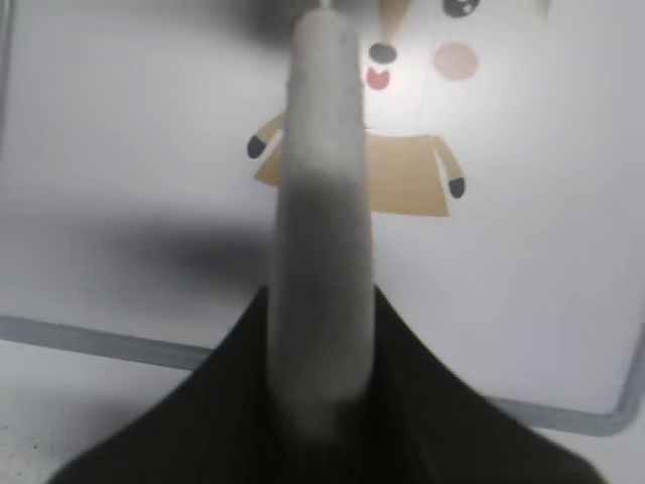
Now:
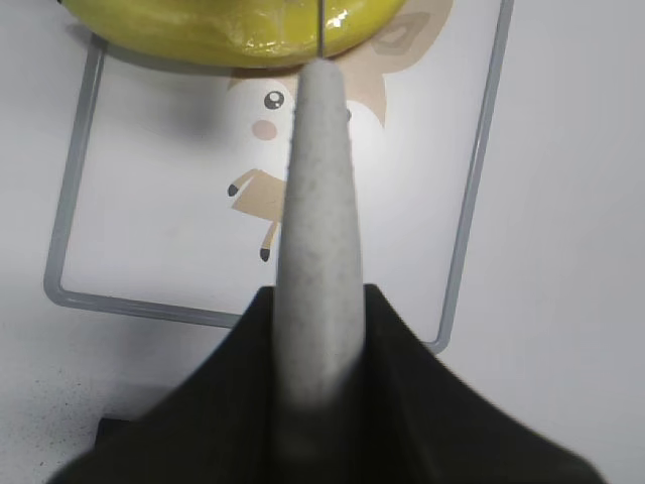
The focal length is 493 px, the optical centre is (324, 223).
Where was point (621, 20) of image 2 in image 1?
out of view
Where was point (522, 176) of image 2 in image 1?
out of view
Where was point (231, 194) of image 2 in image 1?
[253, 154]
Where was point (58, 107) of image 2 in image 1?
out of view
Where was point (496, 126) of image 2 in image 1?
out of view
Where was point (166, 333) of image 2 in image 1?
[155, 383]
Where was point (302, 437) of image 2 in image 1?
moved
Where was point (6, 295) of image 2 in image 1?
out of view
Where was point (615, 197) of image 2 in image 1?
out of view
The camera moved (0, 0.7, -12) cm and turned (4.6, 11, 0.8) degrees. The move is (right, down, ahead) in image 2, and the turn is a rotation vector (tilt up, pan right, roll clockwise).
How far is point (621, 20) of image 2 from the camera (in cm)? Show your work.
Match in image 1: out of view, so can't triangulate
Depth by eye ≈ 30.5 cm
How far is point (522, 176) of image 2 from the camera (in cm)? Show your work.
Match in image 1: out of view, so can't triangulate
Depth by eye ≈ 29.6 cm
